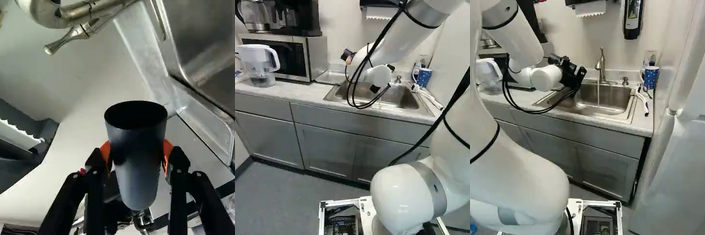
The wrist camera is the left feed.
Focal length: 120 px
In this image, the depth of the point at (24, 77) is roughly 45.6 centimeters.
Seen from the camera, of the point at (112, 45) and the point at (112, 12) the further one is the point at (112, 45).
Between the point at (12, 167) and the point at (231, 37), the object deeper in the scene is the point at (12, 167).
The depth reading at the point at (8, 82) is 46.0 centimeters.
